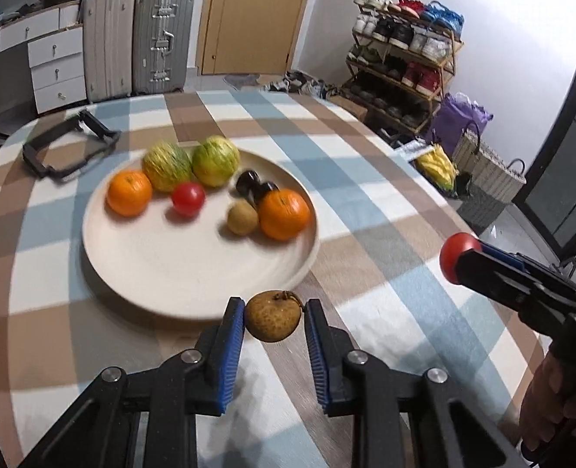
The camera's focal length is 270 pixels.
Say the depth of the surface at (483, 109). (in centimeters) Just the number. 98.2
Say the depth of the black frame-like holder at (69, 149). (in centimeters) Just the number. 25.6
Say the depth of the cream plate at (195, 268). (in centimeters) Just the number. 19.2
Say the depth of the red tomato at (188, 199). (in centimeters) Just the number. 20.7
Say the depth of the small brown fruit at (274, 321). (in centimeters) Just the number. 10.9
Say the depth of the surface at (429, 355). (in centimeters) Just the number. 18.6
